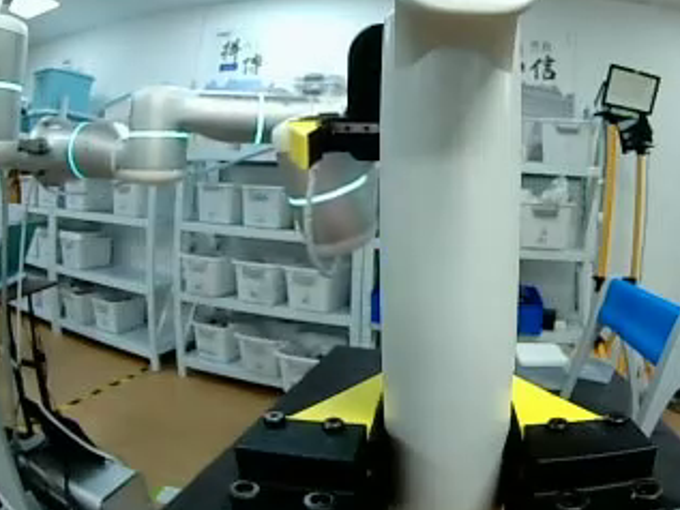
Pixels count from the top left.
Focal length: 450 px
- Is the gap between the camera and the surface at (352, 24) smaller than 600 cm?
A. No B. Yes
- B
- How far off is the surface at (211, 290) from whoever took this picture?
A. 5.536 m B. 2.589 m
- B
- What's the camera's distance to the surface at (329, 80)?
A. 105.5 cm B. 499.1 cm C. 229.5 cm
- C
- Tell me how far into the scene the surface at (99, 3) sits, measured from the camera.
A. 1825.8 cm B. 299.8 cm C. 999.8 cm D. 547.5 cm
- B
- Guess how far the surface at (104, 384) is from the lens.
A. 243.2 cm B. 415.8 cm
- A
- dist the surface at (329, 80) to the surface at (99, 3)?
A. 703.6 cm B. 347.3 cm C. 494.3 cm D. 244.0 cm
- D
